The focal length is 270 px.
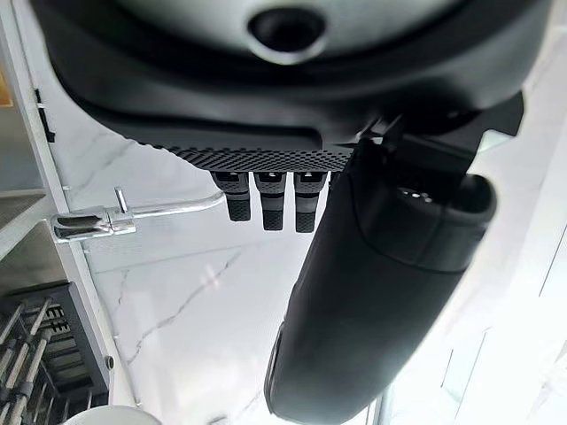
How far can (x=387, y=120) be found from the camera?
0.061 m

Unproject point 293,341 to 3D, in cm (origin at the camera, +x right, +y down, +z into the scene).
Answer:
(-0.1, 3.7, 8.5)

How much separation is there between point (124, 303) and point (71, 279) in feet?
0.676

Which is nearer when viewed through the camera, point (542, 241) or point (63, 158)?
point (63, 158)

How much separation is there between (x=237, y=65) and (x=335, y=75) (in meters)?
0.020

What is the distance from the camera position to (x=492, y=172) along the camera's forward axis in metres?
0.797

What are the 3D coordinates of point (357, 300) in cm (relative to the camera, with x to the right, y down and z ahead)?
(1.6, 2.1, 7.2)

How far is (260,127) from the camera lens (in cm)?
6.4

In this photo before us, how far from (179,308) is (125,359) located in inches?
6.13

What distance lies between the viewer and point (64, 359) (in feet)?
1.333

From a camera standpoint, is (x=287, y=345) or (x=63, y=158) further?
(x=63, y=158)

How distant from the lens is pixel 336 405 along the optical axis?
84 millimetres

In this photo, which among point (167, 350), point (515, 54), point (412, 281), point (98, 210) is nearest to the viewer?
point (515, 54)

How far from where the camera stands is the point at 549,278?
0.883m

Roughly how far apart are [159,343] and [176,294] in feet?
0.443

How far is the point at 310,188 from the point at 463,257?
4.07 inches

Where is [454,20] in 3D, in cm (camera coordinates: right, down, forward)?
(2.6, -3.3, 4.4)

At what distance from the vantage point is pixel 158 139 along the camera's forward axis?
7.2cm

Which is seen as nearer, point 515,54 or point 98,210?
point 515,54

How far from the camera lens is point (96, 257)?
52.1 centimetres

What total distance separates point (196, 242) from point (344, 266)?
596 millimetres

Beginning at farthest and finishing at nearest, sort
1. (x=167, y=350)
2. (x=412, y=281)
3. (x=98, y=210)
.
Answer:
(x=167, y=350), (x=98, y=210), (x=412, y=281)

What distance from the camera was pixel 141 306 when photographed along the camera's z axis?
1.955ft
